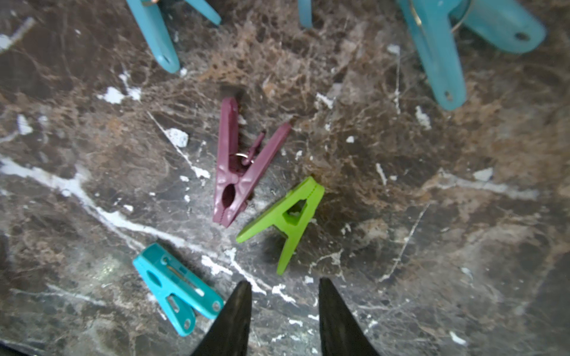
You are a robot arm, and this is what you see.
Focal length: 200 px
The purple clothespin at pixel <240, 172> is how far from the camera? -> 0.092 meters
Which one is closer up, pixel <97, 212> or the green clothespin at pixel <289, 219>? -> the green clothespin at pixel <289, 219>
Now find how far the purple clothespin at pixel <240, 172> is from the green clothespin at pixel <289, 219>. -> 0.031 meters
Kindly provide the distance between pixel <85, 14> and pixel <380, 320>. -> 0.207 meters
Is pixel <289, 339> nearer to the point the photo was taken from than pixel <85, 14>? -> no
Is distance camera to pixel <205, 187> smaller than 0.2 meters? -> yes
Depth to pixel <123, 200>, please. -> 0.116 meters
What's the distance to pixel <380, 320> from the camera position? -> 0.112 meters
